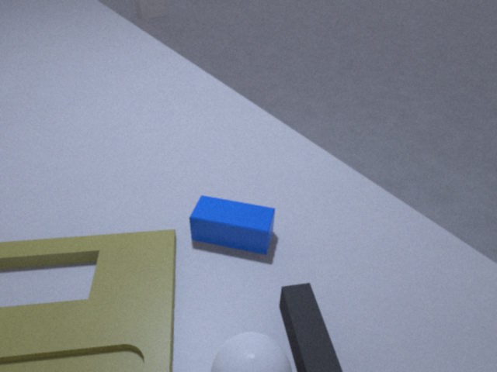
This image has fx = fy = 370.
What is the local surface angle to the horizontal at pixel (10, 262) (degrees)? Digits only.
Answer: 90
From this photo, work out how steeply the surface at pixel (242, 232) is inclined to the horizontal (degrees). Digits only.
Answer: 90
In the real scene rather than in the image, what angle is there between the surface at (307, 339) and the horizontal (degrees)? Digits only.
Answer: 0
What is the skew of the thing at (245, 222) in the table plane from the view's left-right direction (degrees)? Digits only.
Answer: 14
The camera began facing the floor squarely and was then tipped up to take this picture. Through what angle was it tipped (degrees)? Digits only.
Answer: 51
